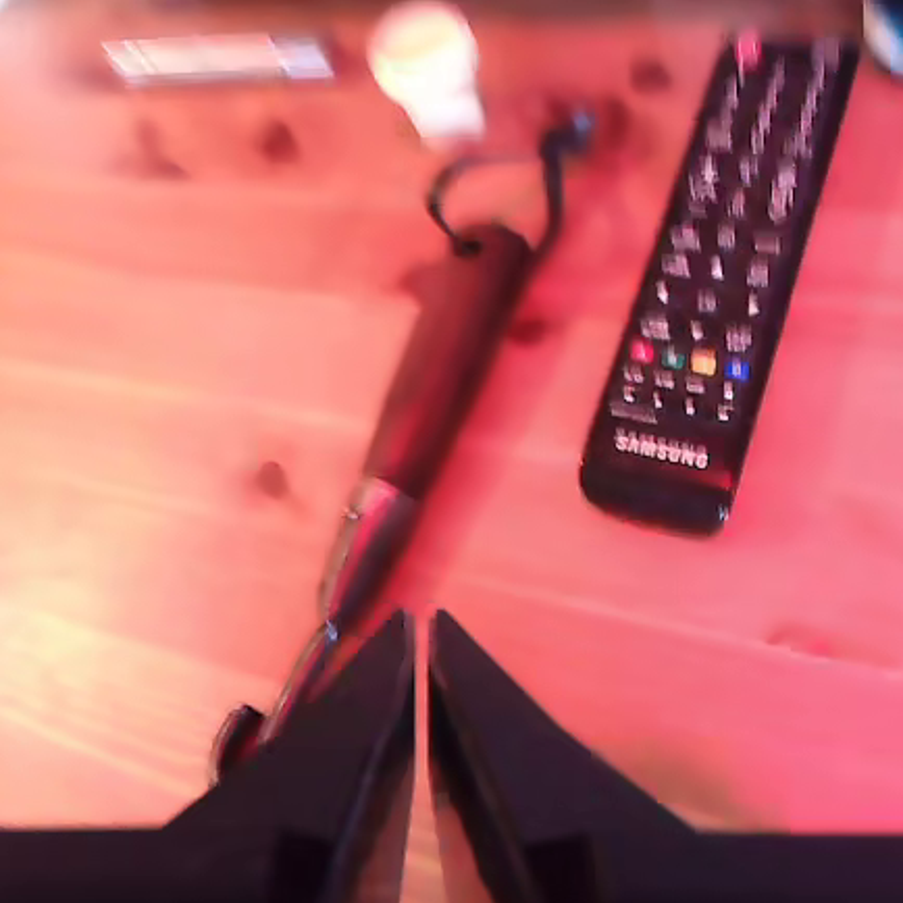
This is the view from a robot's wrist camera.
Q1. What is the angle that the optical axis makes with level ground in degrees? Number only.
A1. 62

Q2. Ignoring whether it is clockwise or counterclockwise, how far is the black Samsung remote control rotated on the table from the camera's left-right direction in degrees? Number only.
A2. 69

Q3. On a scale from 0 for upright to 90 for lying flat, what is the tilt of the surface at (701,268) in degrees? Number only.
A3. 88

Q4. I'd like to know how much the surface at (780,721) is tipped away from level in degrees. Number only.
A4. 0

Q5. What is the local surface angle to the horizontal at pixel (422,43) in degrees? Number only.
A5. 3

